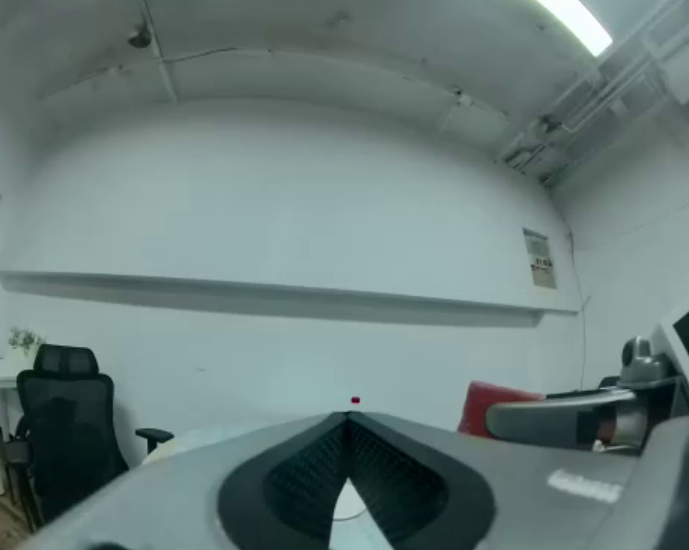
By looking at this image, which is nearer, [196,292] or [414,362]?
[196,292]

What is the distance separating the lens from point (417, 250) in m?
1.507

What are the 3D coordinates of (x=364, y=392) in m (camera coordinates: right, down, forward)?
(0.131, 0.730, 1.285)

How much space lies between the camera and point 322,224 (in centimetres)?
139.4

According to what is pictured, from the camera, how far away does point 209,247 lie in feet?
3.905

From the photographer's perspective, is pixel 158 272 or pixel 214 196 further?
pixel 214 196

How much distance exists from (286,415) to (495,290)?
1.735m

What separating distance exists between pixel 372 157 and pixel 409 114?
676 mm

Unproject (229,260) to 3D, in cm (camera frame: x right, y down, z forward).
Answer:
(-64.2, -9.2, 119.4)

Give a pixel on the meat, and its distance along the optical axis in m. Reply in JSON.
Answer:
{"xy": [476, 403], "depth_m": 0.145}

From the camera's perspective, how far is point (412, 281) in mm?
1425

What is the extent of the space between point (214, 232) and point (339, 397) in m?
1.239

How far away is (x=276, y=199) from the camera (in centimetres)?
137.7

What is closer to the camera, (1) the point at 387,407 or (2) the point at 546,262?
(1) the point at 387,407

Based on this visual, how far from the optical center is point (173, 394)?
100.9 cm

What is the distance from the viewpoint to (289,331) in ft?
4.275

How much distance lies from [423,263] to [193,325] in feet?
4.944

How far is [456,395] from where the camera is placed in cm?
142.0
